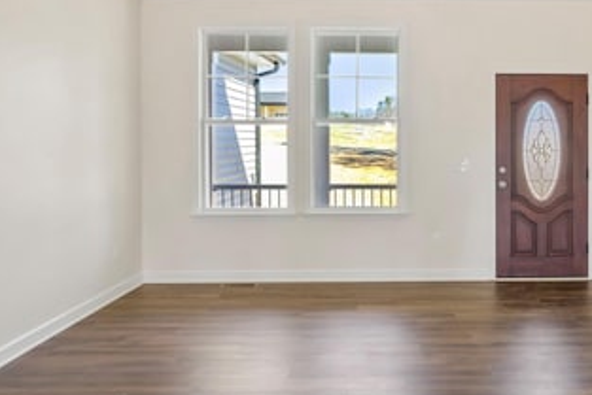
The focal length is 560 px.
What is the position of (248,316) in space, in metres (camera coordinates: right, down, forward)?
(-0.32, 0.92, 4.73)

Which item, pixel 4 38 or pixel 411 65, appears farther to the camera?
pixel 411 65

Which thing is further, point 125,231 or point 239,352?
point 125,231

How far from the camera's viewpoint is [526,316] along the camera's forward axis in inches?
167

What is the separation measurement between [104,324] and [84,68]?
2.00 meters

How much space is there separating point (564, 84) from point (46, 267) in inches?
185

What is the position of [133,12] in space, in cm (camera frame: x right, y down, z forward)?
(-150, -179, 568)

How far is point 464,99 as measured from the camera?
5354 mm

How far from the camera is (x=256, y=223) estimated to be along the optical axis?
19.2 ft

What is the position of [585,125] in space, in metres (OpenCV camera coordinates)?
(2.90, -0.71, 5.15)

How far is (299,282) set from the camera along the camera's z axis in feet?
18.9

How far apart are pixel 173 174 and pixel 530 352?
382cm

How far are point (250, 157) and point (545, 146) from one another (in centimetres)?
301

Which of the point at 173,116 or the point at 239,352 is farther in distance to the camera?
the point at 173,116

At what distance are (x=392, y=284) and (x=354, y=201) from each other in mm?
929

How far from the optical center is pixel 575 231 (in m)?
5.30

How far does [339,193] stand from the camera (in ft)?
19.2

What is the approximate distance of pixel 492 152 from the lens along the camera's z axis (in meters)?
5.34

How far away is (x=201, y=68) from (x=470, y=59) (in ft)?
8.80

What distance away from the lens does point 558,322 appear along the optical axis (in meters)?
4.05

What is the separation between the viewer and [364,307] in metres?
4.78
